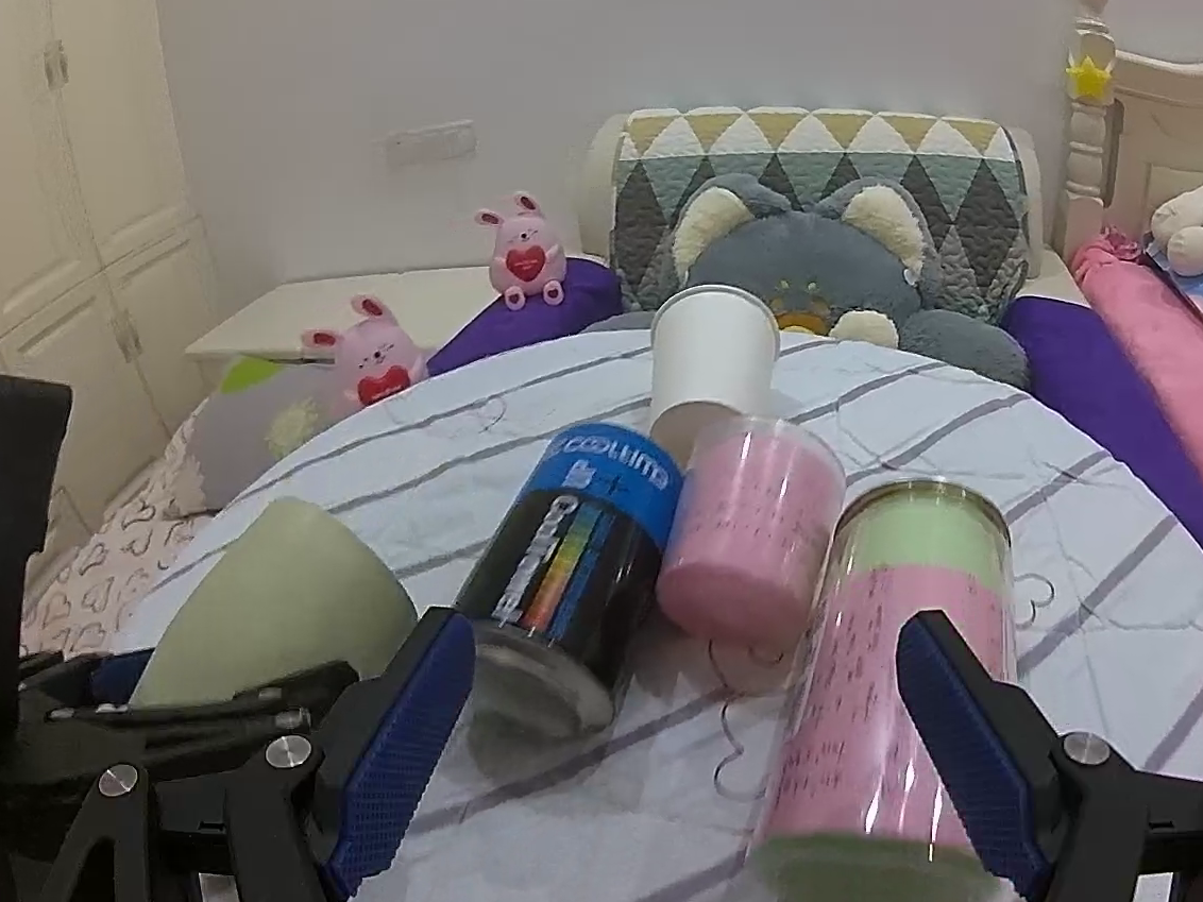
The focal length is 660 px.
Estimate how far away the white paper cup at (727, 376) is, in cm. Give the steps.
Real size ≈ 5.9 cm
Endpoints: (652, 375), (772, 377)
Size in the image = √((772 - 652)² + (377 - 375)²) = 120 px
Depth = focal length · real size / size in the image = 660 · 5.9 / 120 = 32.5 cm
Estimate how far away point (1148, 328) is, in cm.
72.5
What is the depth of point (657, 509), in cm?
23.7
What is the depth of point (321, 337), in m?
0.57
